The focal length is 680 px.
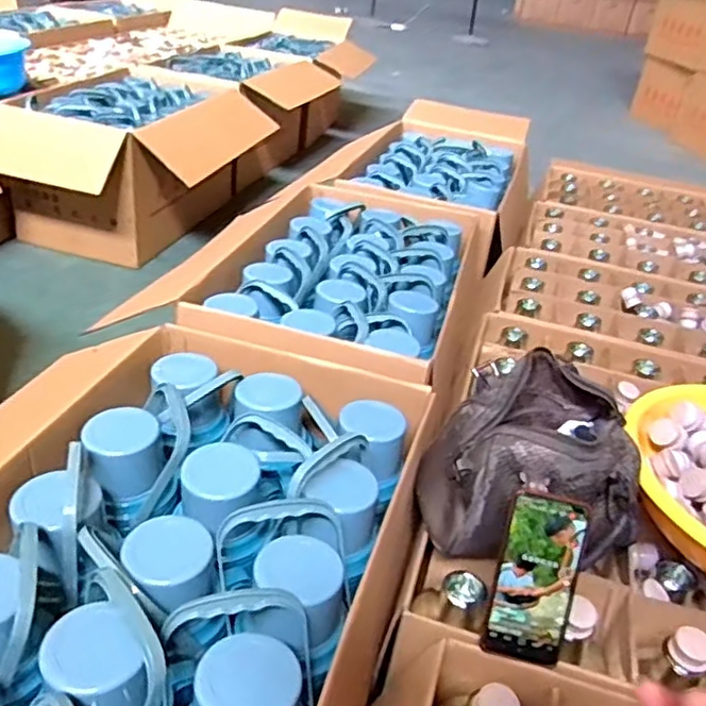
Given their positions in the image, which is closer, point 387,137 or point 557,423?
point 557,423

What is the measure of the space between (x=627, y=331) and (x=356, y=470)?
776mm

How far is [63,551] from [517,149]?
68.97 inches

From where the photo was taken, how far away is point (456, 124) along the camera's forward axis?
2160 millimetres

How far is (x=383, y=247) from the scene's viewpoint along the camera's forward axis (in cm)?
135.8

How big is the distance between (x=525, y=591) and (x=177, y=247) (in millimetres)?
1714

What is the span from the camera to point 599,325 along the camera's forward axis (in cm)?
132.7

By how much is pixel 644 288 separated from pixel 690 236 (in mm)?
386

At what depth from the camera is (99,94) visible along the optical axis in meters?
2.018

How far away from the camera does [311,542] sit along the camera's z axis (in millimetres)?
706

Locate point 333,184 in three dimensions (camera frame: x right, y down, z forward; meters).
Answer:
(-0.046, -0.395, 1.597)

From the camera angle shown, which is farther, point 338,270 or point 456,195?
point 456,195

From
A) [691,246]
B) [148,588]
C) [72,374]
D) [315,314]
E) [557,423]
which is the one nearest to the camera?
[148,588]

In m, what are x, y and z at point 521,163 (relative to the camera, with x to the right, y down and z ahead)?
(0.499, -0.562, 2.021)

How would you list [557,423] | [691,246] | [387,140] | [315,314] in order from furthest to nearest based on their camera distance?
[387,140]
[691,246]
[315,314]
[557,423]

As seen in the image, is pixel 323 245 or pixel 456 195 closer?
pixel 323 245

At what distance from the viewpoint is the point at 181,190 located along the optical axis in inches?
75.72

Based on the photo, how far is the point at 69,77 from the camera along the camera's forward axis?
240.3 cm

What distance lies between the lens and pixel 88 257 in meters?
1.980

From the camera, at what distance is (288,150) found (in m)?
2.683

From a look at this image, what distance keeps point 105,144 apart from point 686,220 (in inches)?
62.26

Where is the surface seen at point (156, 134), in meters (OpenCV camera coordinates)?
(-0.553, -0.616, 1.922)

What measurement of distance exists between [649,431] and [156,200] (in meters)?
1.464
